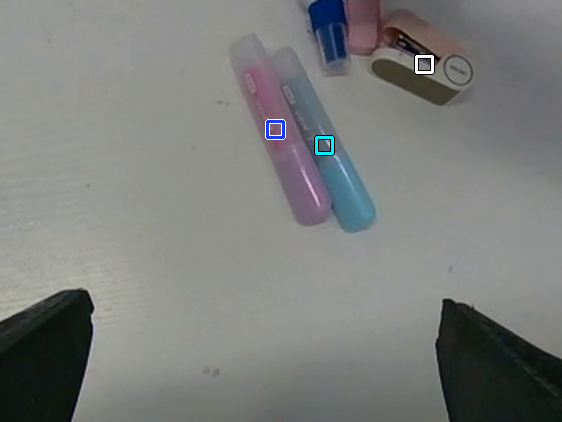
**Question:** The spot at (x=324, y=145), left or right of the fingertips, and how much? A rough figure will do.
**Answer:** 1 in right, roughly.

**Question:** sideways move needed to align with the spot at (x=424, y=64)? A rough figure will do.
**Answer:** Maybe 4 in right.

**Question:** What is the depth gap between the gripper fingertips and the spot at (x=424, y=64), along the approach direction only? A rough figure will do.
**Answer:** About 10 in.

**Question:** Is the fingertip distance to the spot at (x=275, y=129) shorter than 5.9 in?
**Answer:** no

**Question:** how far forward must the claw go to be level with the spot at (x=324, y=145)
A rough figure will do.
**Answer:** 8 in along the approach axis.

